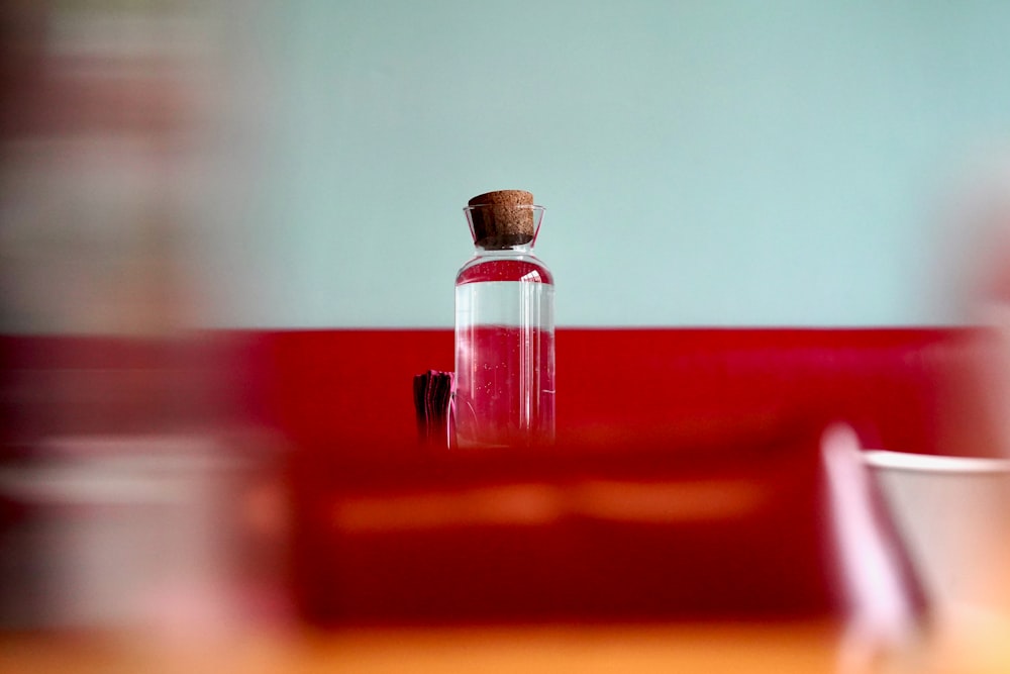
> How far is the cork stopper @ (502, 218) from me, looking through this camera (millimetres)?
About 1013 millimetres.
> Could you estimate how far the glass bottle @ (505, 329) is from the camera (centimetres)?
Close to 105.9 centimetres.
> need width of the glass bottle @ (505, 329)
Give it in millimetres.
About 85 millimetres across.
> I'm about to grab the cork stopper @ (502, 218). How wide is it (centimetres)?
That'd be about 5.3 centimetres.
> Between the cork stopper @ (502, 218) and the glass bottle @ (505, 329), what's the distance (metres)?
Just about 0.104 metres.
